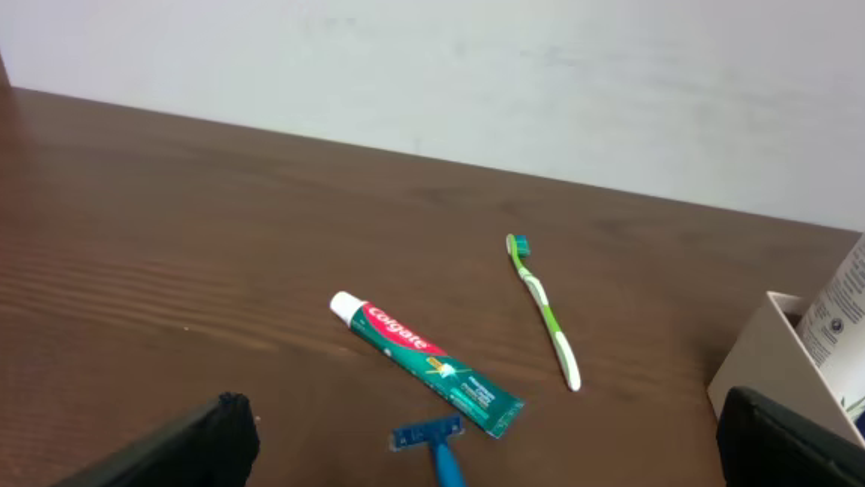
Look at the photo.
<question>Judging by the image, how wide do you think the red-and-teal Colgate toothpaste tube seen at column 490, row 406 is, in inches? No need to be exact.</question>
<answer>1 in</answer>
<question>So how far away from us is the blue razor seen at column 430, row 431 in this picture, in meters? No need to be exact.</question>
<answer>0.28 m</answer>
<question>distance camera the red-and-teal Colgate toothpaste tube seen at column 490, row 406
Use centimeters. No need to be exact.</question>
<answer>29 cm</answer>
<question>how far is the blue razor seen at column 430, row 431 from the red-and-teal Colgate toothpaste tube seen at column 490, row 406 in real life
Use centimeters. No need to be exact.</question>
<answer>4 cm</answer>
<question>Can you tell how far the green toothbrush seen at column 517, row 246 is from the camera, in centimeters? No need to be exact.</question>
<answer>45 cm</answer>
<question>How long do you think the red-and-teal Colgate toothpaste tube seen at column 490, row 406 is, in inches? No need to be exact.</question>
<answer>6 in</answer>
